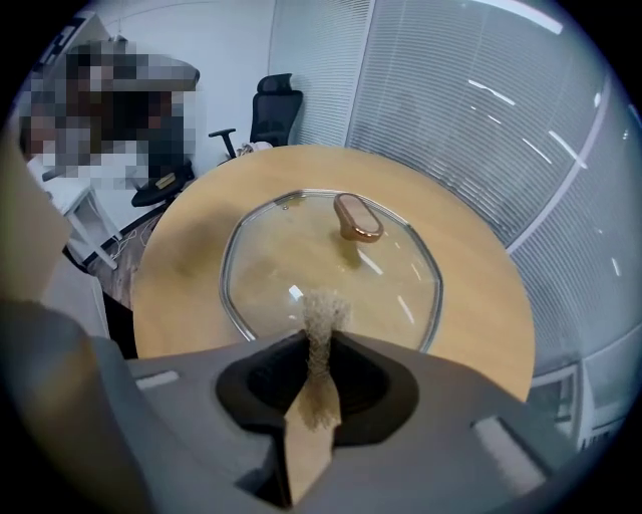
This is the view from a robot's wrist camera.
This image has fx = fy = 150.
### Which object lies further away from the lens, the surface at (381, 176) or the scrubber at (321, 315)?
The surface at (381, 176).

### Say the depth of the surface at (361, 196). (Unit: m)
0.324 metres.

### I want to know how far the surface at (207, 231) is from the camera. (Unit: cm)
20.3 centimetres.

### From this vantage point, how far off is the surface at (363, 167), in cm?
47.4 centimetres.

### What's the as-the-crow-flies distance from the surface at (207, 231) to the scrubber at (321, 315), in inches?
8.6 inches.

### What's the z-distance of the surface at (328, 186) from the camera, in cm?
33.3 centimetres.

